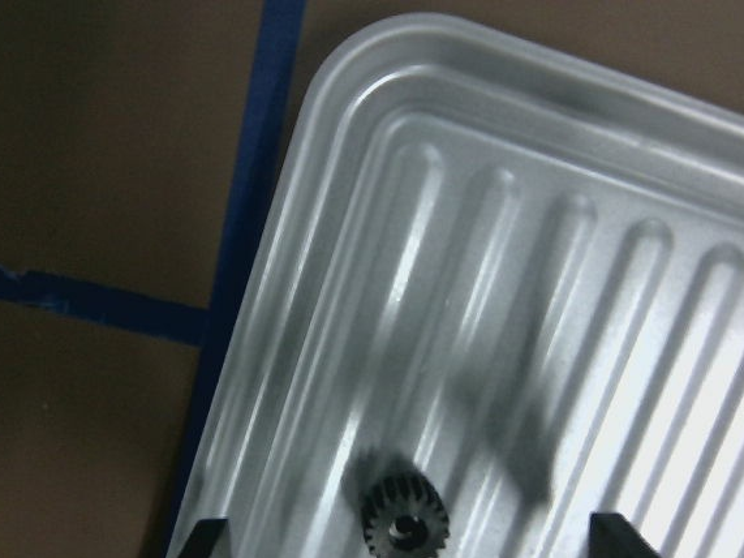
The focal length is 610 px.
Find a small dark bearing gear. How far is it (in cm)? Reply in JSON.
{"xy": [403, 511], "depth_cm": 14.8}
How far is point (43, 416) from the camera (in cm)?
15.9
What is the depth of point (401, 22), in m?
0.13
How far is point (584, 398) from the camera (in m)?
0.16
